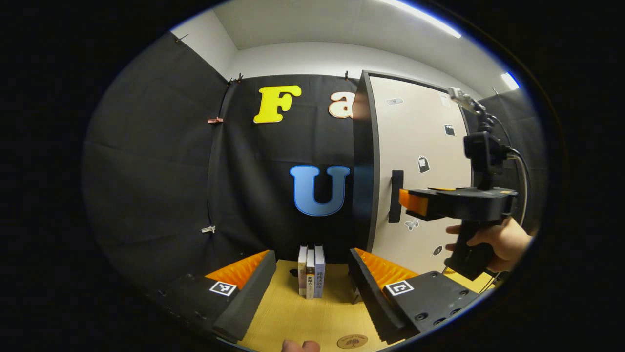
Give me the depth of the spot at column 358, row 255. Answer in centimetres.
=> Approximately 13.0 cm.
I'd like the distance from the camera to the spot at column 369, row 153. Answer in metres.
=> Depth: 0.432 m.
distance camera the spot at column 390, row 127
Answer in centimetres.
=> 37.6 cm.
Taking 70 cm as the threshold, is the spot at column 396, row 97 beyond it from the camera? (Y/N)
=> N
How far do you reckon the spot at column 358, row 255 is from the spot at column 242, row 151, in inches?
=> roughly 34.4 in
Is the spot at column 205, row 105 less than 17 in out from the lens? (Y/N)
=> N
